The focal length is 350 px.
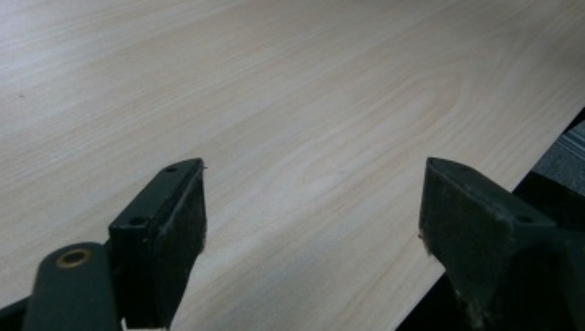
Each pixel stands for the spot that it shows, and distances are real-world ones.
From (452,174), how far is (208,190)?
0.321 ft

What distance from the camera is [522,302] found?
68 millimetres

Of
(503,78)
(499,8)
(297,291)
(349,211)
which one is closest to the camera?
(297,291)

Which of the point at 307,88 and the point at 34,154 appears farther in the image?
the point at 307,88

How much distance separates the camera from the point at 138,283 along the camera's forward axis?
6.7cm

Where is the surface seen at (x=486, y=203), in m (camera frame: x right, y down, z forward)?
(0.040, 0.008, 0.074)

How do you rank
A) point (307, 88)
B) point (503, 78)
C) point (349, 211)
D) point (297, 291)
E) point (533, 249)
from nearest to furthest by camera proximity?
point (533, 249) < point (297, 291) < point (349, 211) < point (307, 88) < point (503, 78)

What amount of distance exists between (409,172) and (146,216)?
132 mm

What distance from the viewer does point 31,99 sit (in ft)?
0.535

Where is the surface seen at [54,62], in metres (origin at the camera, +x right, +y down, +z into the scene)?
(-0.124, -0.053, 0.178)

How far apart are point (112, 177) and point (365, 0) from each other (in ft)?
0.676

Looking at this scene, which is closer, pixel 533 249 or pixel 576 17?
pixel 533 249

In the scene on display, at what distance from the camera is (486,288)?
72 millimetres

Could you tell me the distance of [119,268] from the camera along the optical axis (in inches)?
2.60

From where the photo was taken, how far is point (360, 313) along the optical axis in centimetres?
13.0

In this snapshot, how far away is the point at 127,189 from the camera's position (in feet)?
0.474

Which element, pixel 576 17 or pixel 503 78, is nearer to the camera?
pixel 503 78

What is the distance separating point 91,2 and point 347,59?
16.0cm

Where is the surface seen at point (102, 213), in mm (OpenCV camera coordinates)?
(-75, 19, 137)

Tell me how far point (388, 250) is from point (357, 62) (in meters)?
0.116

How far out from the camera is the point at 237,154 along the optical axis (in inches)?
6.34

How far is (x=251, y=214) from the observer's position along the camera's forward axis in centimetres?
14.6

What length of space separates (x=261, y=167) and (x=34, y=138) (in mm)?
101
